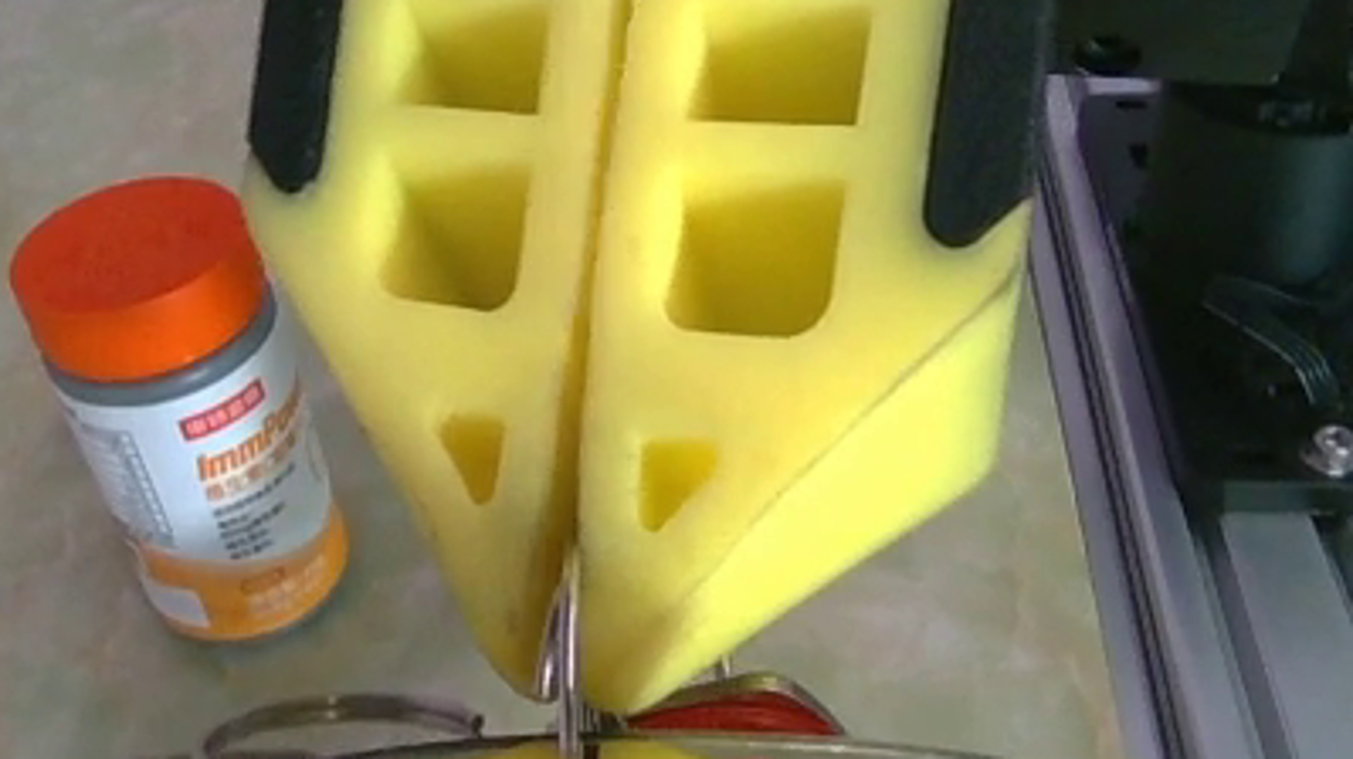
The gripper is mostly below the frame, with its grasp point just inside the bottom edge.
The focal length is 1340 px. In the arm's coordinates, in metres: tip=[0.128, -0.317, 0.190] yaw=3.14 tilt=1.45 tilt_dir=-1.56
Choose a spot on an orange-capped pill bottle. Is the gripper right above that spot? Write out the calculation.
Orange-capped pill bottle: pixel (184, 401)
Spot straight below the gripper: (588, 730)
Error right in the picture ≈ -0.098 m
Error up in the picture ≈ 0.157 m
Picture right, in the arm's axes = (cos(yaw), sin(yaw)) = (cos(3.14), sin(3.14)) = (-1.000, 0.002)
Picture up, in the arm's axes = (-sin(yaw), cos(yaw)) = (-0.002, -1.000)
Move = error right * picture right + error up * picture up = -0.098 * (-1.000, 0.002) + 0.157 * (-0.002, -1.000) = (0.098, -0.157) m
Target = tip + move = (0.128, -0.317) + (0.098, -0.157) = (0.226, -0.474) m
Length of the move = sqrt(0.098^2 + (-0.157)^2) = 0.185 m
Lined up (within 0.02 m)? 0.185 >= 0.02, so no
